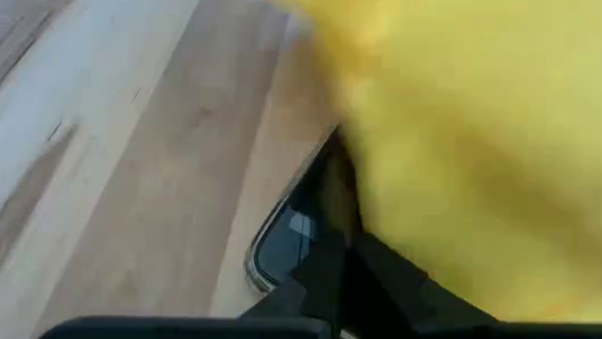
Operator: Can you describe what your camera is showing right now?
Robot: A blurry yellow item that looks like cloth partly covers a dark, shiny phone lying on a wooden surface, with black gripper parts at the bottom edge.
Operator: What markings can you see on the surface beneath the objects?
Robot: It has wood grain in light and darker brown bands, with a few small dark marks.
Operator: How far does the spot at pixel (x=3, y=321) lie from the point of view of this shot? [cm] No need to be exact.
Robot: 9
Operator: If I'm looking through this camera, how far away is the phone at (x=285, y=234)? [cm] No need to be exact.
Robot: 11
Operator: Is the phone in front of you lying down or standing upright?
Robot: It is lying down.
